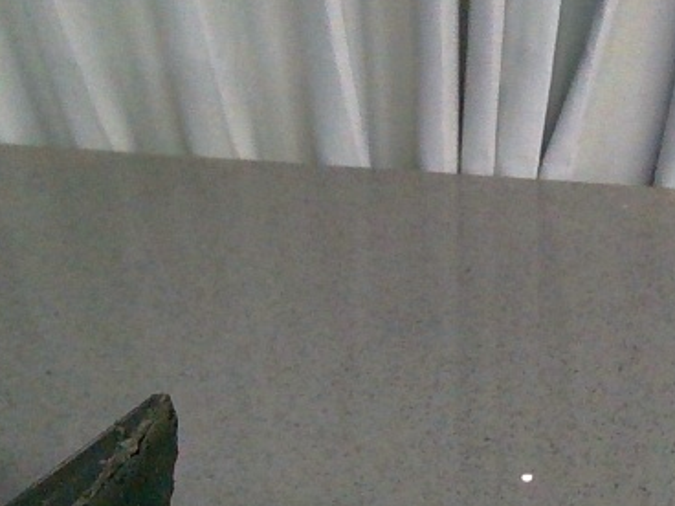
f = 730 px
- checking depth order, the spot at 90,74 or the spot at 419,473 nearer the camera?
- The spot at 419,473
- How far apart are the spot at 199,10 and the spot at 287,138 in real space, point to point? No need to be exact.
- 6 inches
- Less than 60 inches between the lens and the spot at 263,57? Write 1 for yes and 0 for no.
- 1
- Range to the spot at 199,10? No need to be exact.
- 26 inches
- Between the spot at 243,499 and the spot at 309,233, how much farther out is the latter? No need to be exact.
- 9 inches
